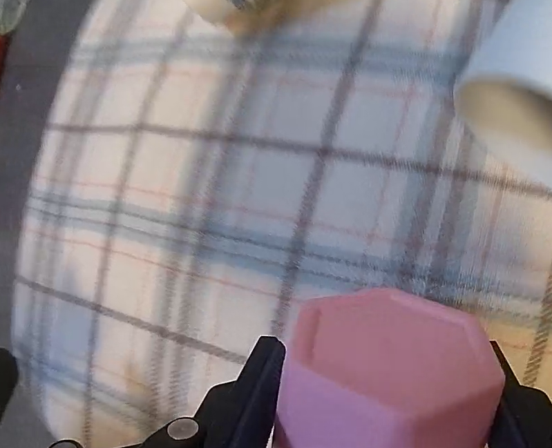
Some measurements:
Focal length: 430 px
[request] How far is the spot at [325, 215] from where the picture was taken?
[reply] 6.7 in
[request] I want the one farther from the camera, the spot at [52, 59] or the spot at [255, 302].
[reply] the spot at [52, 59]
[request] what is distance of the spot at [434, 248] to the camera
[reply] 6.0 in
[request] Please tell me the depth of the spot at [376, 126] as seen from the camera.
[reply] 6.6 in
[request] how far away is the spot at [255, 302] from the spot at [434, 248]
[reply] 3.0 in
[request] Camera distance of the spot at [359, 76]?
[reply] 6.8 in
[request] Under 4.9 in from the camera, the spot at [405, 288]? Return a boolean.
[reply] false
